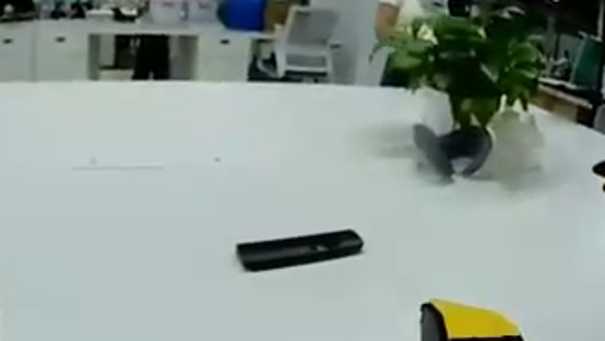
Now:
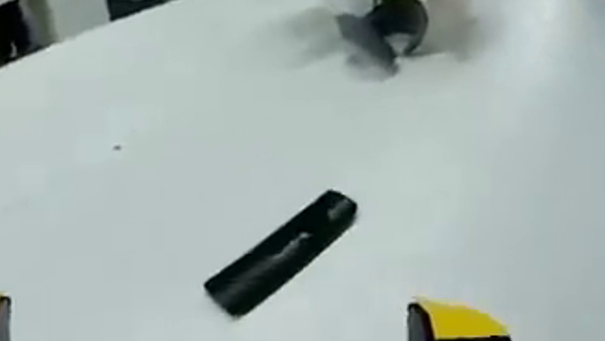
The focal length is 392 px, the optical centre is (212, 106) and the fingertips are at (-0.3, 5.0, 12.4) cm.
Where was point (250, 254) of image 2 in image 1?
[276, 241]
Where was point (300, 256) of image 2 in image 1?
[312, 256]
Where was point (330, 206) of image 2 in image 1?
[344, 238]
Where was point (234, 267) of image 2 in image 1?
[261, 244]
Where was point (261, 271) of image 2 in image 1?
[280, 255]
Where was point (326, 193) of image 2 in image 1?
[346, 230]
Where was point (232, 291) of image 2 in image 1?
[253, 258]
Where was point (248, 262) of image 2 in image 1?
[273, 245]
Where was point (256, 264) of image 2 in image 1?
[277, 249]
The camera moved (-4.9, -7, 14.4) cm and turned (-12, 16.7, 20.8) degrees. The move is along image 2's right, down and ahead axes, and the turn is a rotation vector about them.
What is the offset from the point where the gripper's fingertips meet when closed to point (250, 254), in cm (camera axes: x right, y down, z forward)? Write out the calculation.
Same point in image 1: (276, 241)
Lens distortion: small
Corrected for the turn = (276, 241) rotated by (12, -16.7, -20.8) degrees = (190, 145)
Shift in y = 145 − 254 = -109 px
Pixels from centre = 145 − 106 = 39 px
Depth = (focal length × move down − pixels from centre × move ahead) / shift = (392 × (-7) − 39 × 14.4) / (-109) = (-2744 − 561.6) / (-109) = -3305.6 / (-109) = 30.3 cm
Right of the camera ≈ 3.1 cm
Down from the camera ≈ 12.0 cm
Offset = (right, down, depth) − fingertips = (3.1, 12.0, 30.3) − (-0.3, 5.0, 12.4) = (3.4, 7.0, 17.9) cm
If I closed now, would that point be between the fingertips? no
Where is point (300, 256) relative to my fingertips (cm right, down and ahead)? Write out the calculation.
Same point in image 1: (312, 256)
Lens distortion: significant, but it mostly cancels in the depth
Corrected for the turn = (312, 256) rotated by (12, -16.7, -20.8) degrees = (224, 144)
Shift in y = 144 − 256 = -112 px
Pixels from centre = 144 − 106 = 38 px
Depth = (focal length × move down − pixels from centre × move ahead) / shift = (392 × (-7) − 38 × 14.4) / (-112) = (-2744 − 547.2) / (-112) = -3291.2 / (-112) = 29.4 cm
Right of the camera ≈ 7.1 cm
Down from the camera ≈ 12.1 cm
Offset = (right, down, depth) − fingertips = (7.1, 12.1, 29.4) − (-0.3, 5.0, 12.4) = (7.4, 7.1, 17.0) cm
If I closed now, would that point be between the fingertips? no
